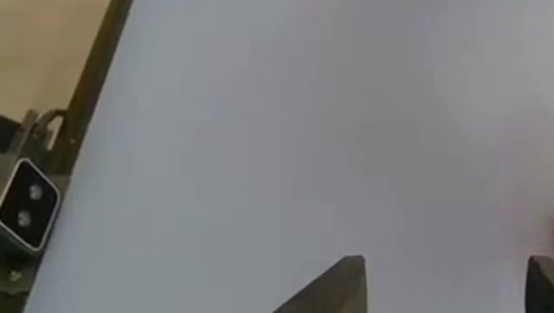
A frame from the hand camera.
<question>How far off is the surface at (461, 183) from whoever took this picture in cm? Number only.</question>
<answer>36.2</answer>
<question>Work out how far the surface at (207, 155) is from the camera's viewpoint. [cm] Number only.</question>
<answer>39.9</answer>
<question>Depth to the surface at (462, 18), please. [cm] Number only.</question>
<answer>45.1</answer>
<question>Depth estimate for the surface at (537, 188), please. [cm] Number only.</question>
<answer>35.1</answer>
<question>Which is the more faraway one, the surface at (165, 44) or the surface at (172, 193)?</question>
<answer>surface at (165, 44)</answer>
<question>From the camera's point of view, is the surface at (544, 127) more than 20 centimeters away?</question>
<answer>Yes</answer>
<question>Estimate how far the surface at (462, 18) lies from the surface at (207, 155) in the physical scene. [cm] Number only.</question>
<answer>23.5</answer>
